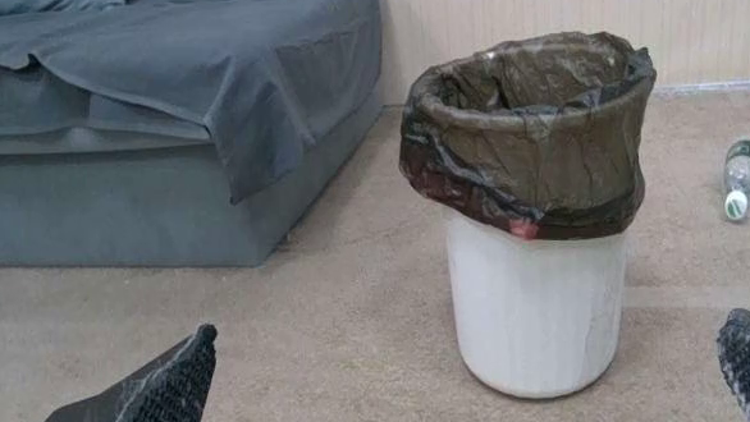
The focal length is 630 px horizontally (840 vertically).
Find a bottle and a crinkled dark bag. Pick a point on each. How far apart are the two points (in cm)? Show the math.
Bottle: at (741, 171), depth: about 97.6 cm
Crinkled dark bag: at (520, 129), depth: about 56.4 cm
Gap across the image: about 42.0 cm
Depth gap = 97.6 - 56.4 = 41.2 cm
Straight-line distance = sqrt(gap across the image^2 + depth gap^2) = sqrt(42.0^2 + 41.2^2) = 58.8 cm
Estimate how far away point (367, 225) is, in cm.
108.6
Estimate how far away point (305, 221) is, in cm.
113.0
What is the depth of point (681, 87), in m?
1.49
